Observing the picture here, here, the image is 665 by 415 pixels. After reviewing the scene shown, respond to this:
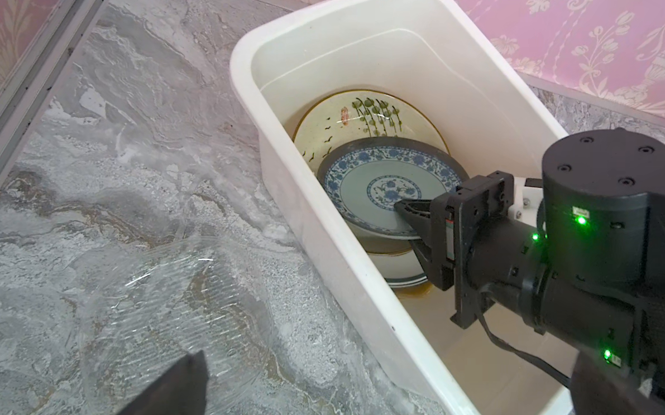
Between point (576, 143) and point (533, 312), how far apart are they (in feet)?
0.323

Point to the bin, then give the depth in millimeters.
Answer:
(263, 107), 266 millimeters

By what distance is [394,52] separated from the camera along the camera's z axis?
15.50 inches

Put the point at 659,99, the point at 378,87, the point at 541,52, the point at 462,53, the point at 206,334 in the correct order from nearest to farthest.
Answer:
the point at 462,53 → the point at 206,334 → the point at 378,87 → the point at 541,52 → the point at 659,99

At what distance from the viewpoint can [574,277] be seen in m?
0.181

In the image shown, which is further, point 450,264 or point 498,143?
point 498,143

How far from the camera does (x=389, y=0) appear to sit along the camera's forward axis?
33.6 centimetres

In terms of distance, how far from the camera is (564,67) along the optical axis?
574 mm

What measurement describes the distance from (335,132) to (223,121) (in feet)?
0.445

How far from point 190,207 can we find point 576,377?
388mm

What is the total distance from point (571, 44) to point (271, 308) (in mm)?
565

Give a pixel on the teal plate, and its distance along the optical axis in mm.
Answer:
(388, 182), 387 mm

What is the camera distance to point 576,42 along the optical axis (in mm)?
523

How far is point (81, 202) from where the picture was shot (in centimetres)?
40.2

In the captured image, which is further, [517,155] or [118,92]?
[118,92]

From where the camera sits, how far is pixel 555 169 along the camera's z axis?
168 mm

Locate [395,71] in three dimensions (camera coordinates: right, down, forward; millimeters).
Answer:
(73, -147, 413)

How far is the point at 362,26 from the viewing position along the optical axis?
34.5 centimetres

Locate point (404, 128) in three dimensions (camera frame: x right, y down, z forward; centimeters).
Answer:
(8.5, -8.7, 42.5)
